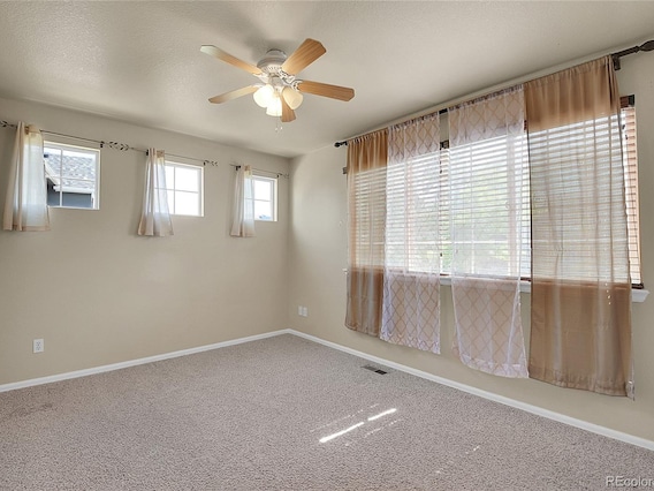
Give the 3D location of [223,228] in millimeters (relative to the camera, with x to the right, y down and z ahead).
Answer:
(-1321, -213, 4257)

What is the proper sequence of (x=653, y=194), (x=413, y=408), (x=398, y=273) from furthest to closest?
1. (x=398, y=273)
2. (x=413, y=408)
3. (x=653, y=194)

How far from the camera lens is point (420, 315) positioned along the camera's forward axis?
10.6 feet

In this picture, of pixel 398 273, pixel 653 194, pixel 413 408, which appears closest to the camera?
pixel 653 194

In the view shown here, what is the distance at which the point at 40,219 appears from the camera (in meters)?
2.90

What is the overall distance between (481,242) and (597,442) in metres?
1.48

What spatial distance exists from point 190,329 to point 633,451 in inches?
156

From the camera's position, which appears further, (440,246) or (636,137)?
(440,246)

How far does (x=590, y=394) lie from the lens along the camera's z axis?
2.40 metres

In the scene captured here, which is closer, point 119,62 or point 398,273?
point 119,62

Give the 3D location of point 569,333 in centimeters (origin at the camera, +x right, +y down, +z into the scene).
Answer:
(166, 61, 240)

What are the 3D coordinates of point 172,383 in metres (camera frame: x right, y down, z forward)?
(-1.44, 1.27, 3.06)

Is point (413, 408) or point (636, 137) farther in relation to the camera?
point (413, 408)

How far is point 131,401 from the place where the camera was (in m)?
2.67

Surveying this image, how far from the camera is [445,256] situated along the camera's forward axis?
3095 mm

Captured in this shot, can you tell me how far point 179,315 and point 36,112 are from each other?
2.41 m

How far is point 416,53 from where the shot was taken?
2.28 metres

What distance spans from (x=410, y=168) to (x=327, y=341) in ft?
7.78

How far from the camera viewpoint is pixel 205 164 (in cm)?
409

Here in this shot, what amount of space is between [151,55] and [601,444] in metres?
3.92

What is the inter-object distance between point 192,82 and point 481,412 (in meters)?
3.42

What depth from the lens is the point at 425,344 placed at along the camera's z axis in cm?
321

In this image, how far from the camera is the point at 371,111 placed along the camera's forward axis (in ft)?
10.8
